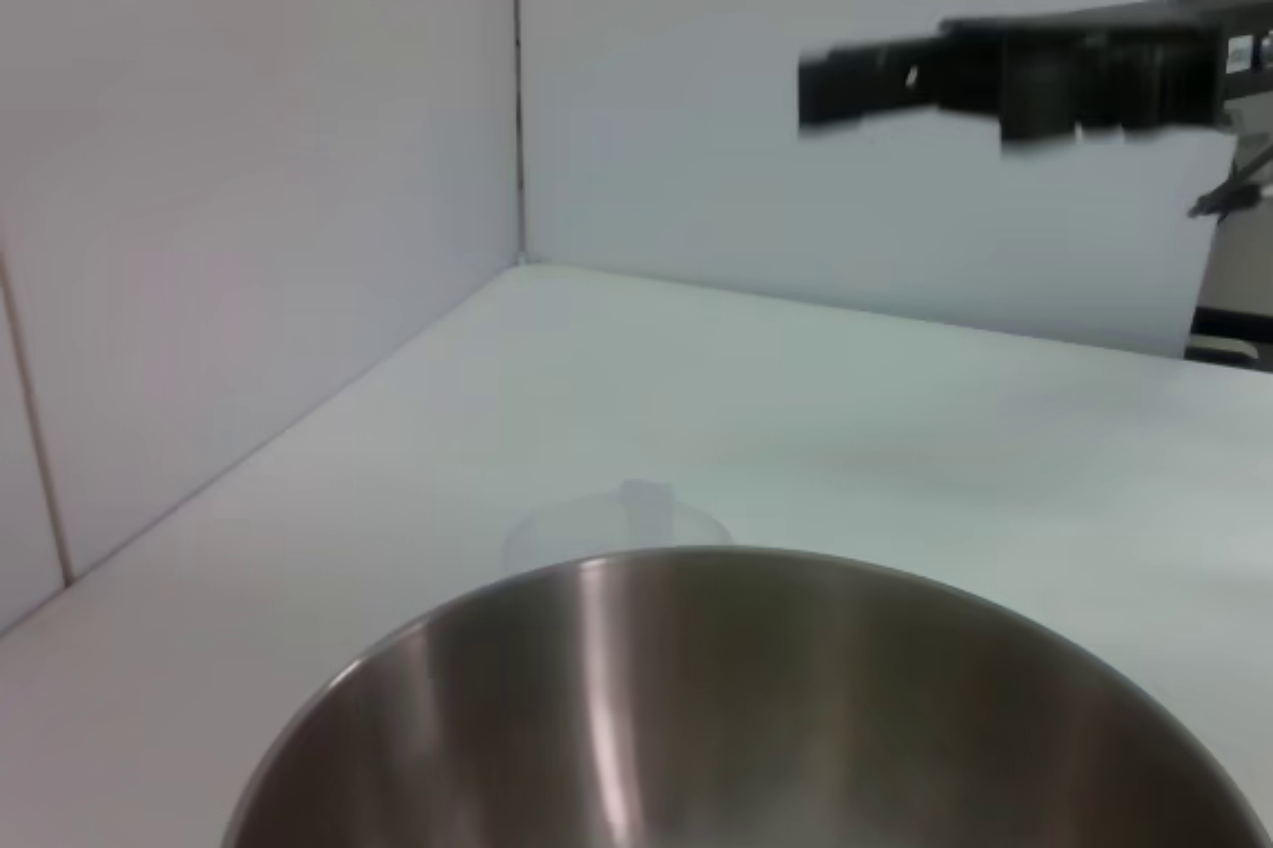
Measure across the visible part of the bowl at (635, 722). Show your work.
Actual size ≈ 21.3 cm
Opposite edges: (248, 792), (1236, 792)
Size in the image = 1236 - 248 = 988 px
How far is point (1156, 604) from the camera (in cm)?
53.7
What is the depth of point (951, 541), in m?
0.573
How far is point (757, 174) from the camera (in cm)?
77.7
